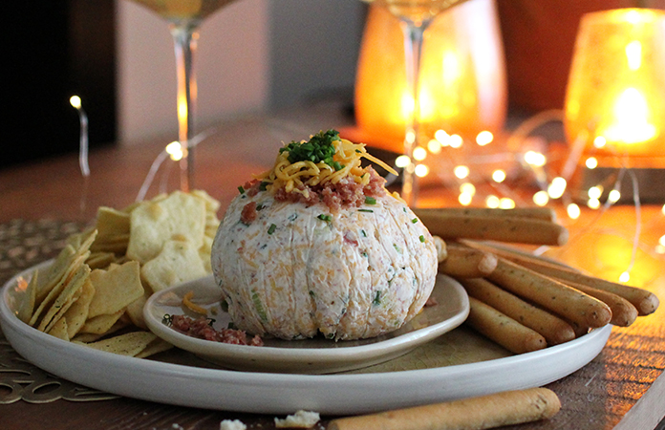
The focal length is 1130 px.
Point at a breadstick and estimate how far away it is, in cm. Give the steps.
Pixel: (593, 282)
Edge pixels: (521, 260), (657, 305)
Size in the image = √((657 - 521)² + (305 - 260)²) = 143 px
True size ≈ 7.6 cm
Distance = focal length × true size / size in the image = 1130 × 7.6 / 143 = 60.1 cm
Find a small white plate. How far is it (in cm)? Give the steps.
Pixel: (304, 350)
Edge pixels: (149, 327), (459, 324)
Size in the image = √((459 - 149)² + (327 - 324)²) = 310 px
True size ≈ 14.8 cm
Distance = focal length × true size / size in the image = 1130 × 14.8 / 310 = 53.9 cm
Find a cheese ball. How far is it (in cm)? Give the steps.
Pixel: (322, 267)
Edge pixels: (211, 261), (435, 270)
Size in the image = √((435 - 211)² + (270 - 261)²) = 224 px
True size ≈ 11.0 cm
Distance = focal length × true size / size in the image = 1130 × 11.0 / 224 = 55.5 cm
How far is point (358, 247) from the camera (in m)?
0.551
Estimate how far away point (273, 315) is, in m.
0.550
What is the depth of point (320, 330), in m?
0.554
